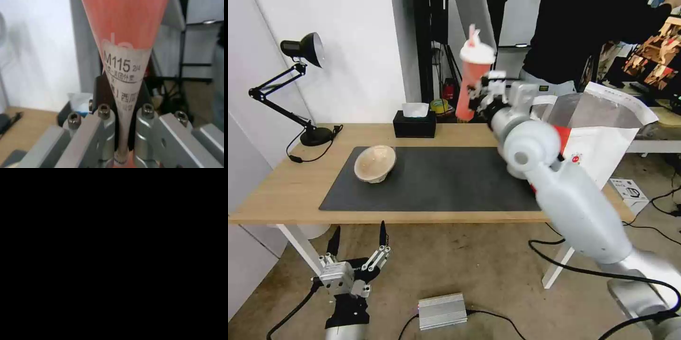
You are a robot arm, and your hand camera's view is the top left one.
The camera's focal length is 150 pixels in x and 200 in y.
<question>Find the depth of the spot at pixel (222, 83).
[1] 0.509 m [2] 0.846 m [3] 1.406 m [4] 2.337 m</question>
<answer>2</answer>
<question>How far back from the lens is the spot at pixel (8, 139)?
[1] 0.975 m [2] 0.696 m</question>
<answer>2</answer>
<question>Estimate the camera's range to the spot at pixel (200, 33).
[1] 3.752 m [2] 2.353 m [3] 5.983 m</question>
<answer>2</answer>
